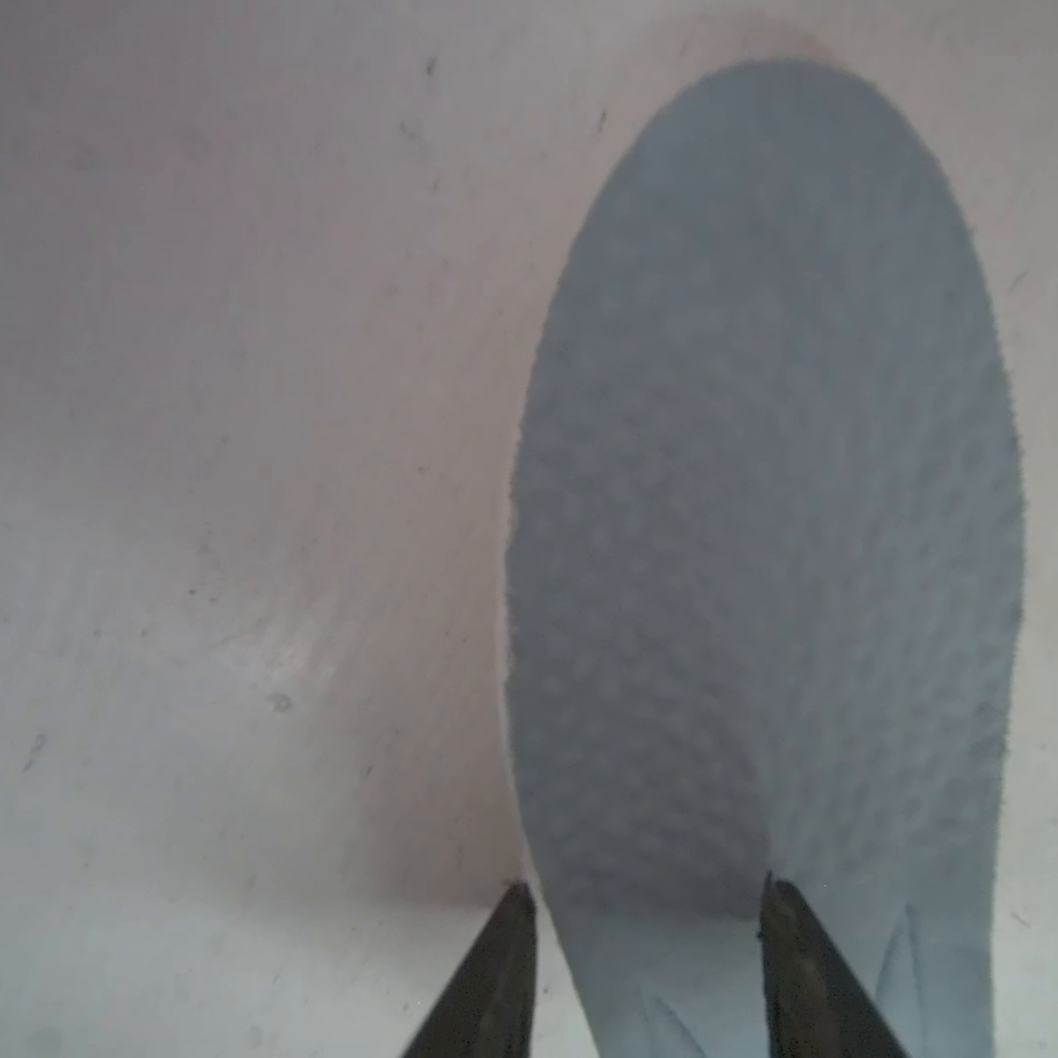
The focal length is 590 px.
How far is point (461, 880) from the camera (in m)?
0.10
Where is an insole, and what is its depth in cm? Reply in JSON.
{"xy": [764, 548], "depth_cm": 9.6}
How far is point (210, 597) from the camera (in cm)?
8.6
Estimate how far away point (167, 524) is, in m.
0.09
